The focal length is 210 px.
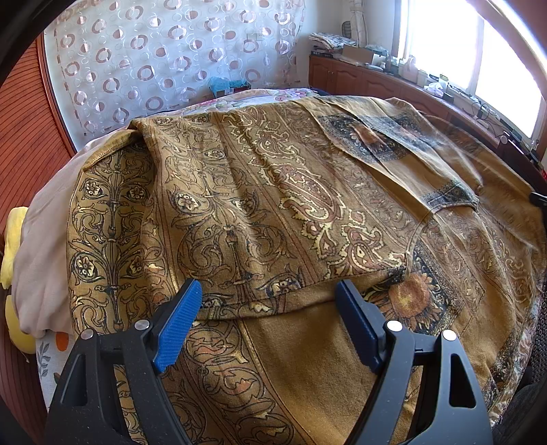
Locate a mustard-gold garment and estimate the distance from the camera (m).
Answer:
(273, 192), 0.156 m

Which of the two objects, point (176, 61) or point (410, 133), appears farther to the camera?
point (176, 61)

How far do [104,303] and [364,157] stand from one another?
0.250 metres

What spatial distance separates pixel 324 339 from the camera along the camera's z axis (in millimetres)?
96

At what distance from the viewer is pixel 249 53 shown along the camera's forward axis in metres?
1.309

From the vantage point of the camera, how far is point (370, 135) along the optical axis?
0.211 m

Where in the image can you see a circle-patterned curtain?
(154, 58)

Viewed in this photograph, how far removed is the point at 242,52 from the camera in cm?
129.1

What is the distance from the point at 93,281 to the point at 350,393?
16.0 cm

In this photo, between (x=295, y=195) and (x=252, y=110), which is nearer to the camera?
(x=295, y=195)

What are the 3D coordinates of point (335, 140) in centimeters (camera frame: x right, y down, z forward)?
(7.1, -9.4, 20.2)

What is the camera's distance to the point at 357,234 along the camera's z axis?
13.4 cm

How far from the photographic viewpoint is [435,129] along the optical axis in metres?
0.240

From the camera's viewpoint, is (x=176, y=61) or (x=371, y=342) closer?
(x=371, y=342)

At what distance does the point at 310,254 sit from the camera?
0.125m

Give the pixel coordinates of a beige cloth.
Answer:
(44,222)

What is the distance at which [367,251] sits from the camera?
126 mm

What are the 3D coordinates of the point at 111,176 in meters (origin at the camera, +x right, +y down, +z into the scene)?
(-0.136, -0.046, 0.142)

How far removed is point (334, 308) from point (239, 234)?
7.1 cm

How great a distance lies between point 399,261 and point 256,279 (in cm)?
9.3
